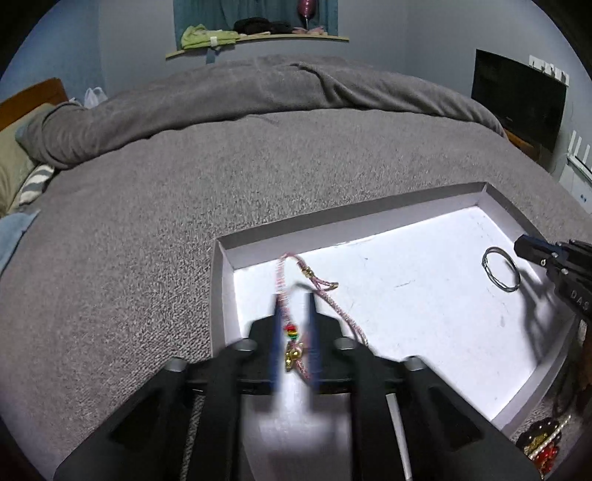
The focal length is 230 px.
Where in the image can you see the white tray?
(221,295)

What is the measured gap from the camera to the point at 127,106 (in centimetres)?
47.2

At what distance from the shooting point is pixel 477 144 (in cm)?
37.8

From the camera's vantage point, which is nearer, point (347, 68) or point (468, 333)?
point (468, 333)

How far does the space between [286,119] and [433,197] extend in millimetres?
368

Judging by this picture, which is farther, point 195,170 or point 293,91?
point 293,91

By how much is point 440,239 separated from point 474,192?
0.089 m

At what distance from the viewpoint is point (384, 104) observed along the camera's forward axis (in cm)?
48.9

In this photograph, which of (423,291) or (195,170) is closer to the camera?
(423,291)

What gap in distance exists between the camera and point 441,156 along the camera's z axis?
0.310 metres

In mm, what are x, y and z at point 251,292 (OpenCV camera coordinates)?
(-32, 34, 158)

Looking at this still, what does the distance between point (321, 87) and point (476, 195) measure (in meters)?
0.455

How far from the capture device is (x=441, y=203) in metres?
0.190

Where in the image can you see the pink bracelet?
(284,273)

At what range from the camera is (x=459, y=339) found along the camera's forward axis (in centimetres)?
11.9

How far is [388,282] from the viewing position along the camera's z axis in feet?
0.518

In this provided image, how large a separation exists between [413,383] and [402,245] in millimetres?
142

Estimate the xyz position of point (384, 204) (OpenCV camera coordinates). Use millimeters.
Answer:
(72, -32, 175)

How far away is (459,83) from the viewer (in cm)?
103.8
